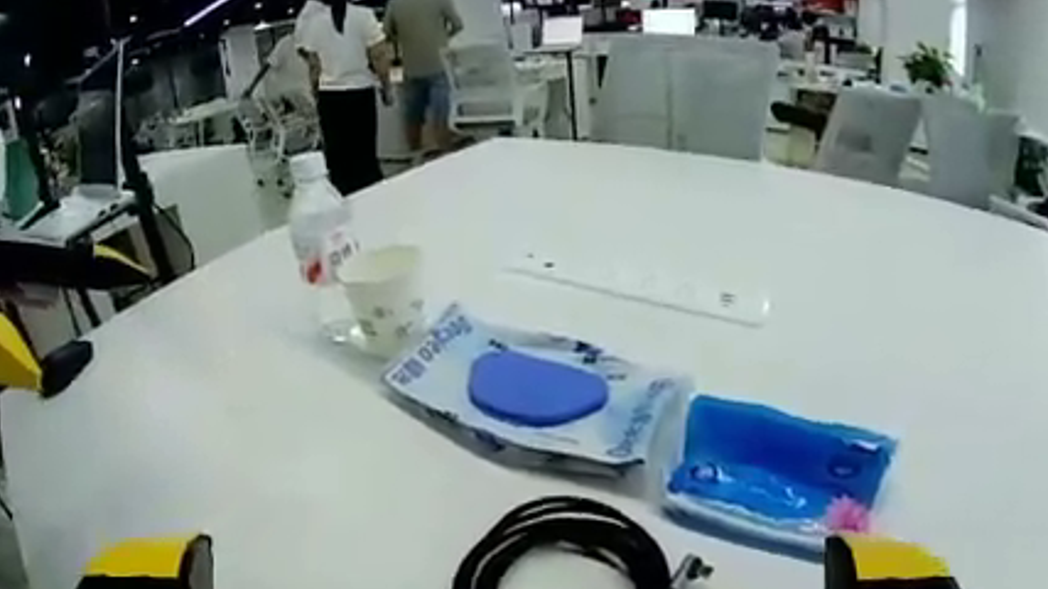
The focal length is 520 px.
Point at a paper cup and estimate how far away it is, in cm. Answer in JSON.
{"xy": [379, 278], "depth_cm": 43.5}
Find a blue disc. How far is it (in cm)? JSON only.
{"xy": [521, 388], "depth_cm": 39.2}
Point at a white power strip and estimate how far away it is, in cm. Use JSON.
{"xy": [629, 283], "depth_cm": 55.3}
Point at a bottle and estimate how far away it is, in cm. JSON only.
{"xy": [325, 241], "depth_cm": 45.7}
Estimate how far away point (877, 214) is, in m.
0.70
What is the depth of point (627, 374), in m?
0.40
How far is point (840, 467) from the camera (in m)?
0.25
